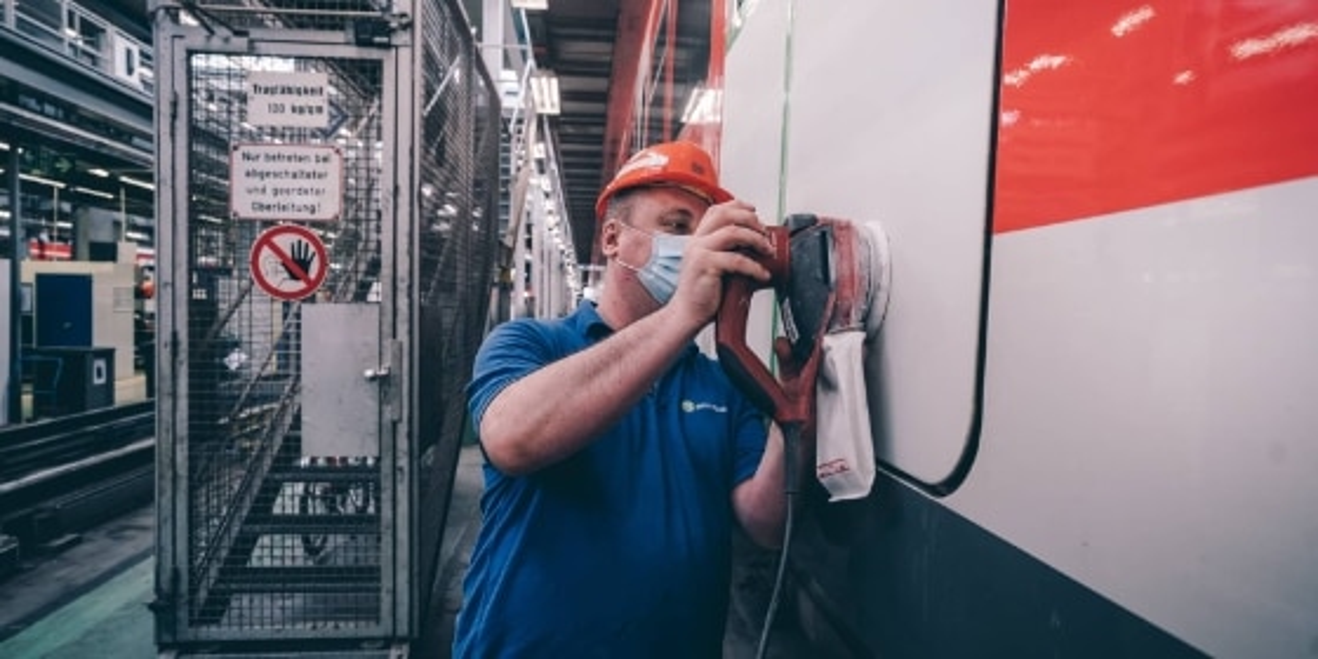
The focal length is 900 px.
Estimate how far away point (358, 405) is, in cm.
310.6
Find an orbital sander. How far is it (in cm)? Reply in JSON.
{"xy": [815, 340], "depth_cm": 137.5}
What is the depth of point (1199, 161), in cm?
84.0
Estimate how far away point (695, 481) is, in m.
1.635
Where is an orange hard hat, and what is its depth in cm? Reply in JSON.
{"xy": [667, 172], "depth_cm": 167.7}
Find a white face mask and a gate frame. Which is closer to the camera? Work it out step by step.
White face mask: at (660, 264), depth ~ 165.1 cm
Gate frame: at (391, 318), depth ~ 312.1 cm
Comparison: 165.1 < 312.1
Answer: white face mask
